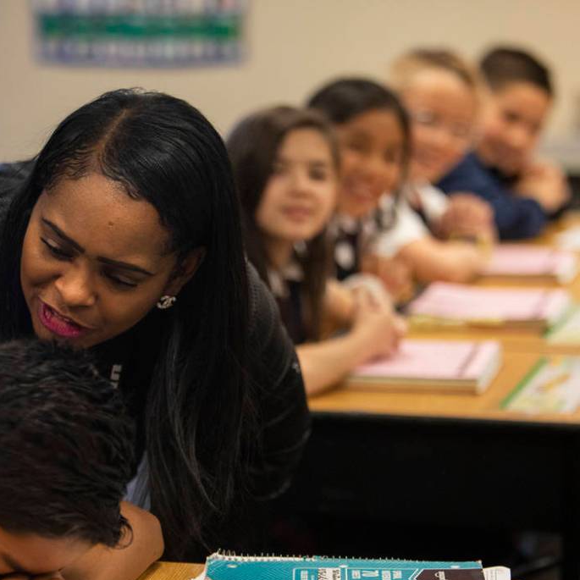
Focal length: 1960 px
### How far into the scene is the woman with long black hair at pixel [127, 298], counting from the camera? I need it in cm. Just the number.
214.6

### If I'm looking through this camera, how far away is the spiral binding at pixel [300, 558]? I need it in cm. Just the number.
204.7

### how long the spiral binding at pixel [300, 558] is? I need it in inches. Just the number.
11.2

